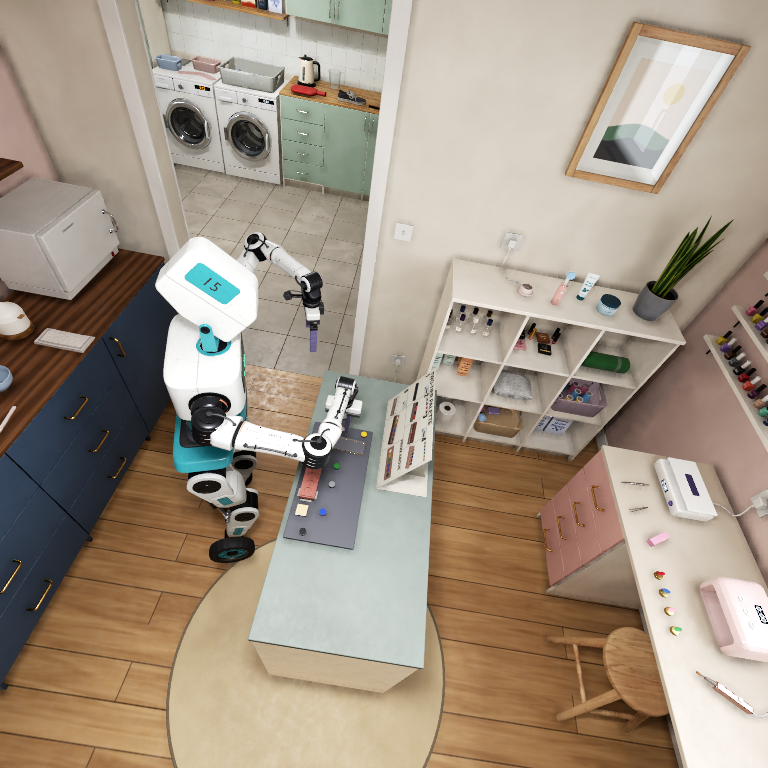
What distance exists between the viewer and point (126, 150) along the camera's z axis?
193.8cm

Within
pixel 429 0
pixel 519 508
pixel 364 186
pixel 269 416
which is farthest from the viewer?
pixel 364 186

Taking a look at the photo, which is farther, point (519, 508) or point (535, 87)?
point (519, 508)

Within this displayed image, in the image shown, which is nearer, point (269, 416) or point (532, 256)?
point (532, 256)

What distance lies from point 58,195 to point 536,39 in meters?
2.04

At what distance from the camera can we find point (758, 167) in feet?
5.54

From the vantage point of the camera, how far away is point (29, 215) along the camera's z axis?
174.3 centimetres

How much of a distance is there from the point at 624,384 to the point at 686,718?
56.35 inches

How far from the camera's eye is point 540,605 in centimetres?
218.6

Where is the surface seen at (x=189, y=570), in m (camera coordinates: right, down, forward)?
(-0.947, 0.908, 2.063)

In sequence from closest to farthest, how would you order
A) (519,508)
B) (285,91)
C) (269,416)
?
(519,508)
(269,416)
(285,91)

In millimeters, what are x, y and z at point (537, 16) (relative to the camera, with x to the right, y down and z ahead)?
(519, -1244, 1433)

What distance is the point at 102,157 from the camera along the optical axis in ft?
6.48

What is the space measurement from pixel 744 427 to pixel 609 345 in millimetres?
767

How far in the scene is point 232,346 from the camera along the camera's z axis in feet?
4.27

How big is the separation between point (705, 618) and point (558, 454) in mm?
1371

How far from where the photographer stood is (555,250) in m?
2.05

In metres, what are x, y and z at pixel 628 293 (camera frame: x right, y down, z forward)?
(1.239, -0.459, 2.146)

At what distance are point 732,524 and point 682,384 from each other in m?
0.77

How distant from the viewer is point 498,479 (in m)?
2.64

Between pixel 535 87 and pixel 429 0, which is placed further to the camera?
pixel 535 87

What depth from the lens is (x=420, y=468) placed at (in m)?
1.60

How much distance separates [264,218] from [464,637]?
153.70 inches
